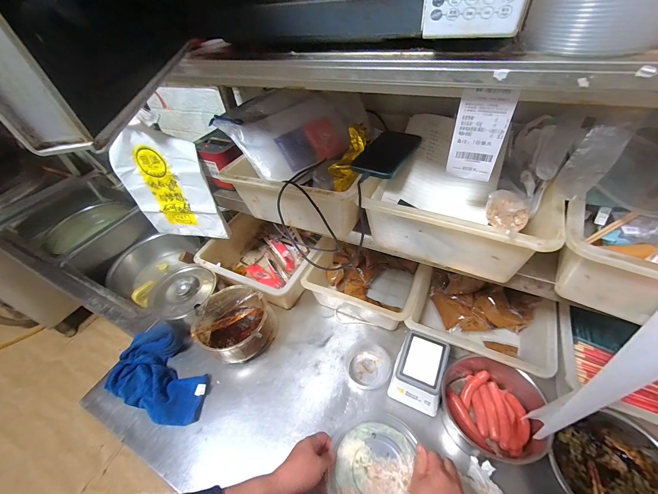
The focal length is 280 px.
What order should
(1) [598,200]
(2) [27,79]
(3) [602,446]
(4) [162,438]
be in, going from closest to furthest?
(2) [27,79], (1) [598,200], (3) [602,446], (4) [162,438]

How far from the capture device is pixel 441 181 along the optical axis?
499 mm

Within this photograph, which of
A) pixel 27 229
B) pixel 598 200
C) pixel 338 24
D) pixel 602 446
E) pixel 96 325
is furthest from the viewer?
pixel 96 325

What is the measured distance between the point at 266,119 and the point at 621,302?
0.664 meters

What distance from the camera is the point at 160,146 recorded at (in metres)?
0.643

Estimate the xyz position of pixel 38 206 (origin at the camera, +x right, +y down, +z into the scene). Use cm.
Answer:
(-145.7, -20.3, 139.3)

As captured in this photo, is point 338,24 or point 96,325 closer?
point 338,24

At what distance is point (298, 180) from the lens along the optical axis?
1.917 ft

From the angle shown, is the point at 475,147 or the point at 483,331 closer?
the point at 475,147

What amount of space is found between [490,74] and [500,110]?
4.6 cm

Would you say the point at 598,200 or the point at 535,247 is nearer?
the point at 535,247

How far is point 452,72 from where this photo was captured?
0.952ft

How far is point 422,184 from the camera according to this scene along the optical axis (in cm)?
49.7

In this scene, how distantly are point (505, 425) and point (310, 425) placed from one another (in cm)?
37.7

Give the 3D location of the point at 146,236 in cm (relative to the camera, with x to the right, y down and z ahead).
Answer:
(-84.0, -4.9, 127.8)

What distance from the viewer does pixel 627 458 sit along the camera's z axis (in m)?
0.480

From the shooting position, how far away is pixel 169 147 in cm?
61.7

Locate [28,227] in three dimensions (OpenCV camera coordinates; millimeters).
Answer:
(-1476, -97, 1364)

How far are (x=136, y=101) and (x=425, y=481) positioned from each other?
58.0 centimetres

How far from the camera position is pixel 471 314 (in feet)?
2.259

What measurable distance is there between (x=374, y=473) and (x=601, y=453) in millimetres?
411

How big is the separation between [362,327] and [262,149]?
1.599 ft

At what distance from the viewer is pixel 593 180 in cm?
30.4
